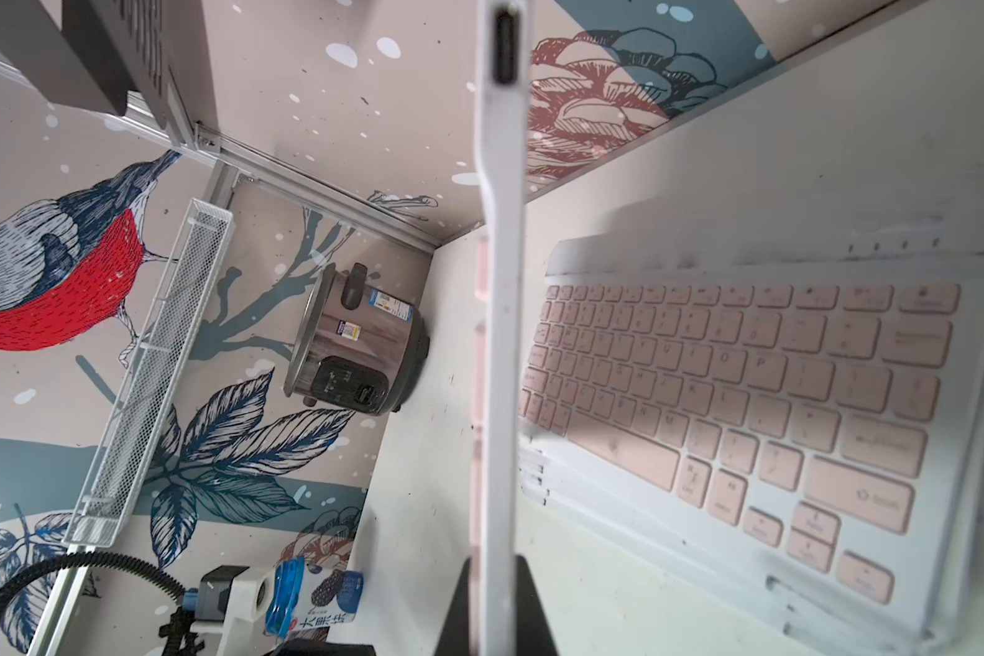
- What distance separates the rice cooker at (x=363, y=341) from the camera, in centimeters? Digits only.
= 60.1
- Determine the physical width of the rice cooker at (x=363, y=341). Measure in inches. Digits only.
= 7.2
